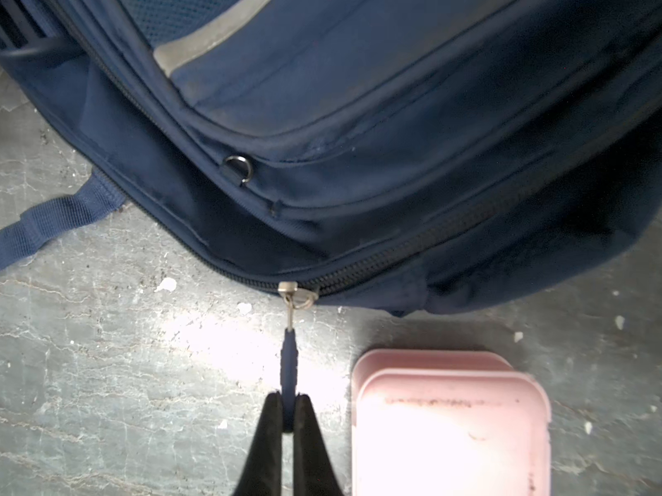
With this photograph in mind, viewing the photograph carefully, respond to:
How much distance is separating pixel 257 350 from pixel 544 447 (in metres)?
0.147

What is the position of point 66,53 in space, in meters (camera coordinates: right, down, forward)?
(-0.136, -0.094, 0.124)

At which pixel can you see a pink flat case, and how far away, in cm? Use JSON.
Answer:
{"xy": [448, 428], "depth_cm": 14.2}

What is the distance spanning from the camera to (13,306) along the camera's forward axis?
0.158 metres

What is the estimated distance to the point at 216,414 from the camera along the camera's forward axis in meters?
0.168

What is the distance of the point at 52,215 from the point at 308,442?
201mm

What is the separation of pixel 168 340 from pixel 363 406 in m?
0.123

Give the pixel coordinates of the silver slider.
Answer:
[291, 290]

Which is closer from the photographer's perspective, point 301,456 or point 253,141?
point 301,456

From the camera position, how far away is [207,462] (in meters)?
0.169

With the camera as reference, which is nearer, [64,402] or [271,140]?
[271,140]

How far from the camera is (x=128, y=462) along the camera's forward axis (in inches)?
6.58

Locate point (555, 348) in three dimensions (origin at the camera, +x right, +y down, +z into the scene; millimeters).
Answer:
(121, 52, 174)

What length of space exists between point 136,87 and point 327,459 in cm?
14.7

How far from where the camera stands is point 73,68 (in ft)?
0.423

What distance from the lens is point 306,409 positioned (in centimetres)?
8.1

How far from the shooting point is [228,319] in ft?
0.541

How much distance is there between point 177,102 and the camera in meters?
0.107

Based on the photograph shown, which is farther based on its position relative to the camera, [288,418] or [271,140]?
[271,140]
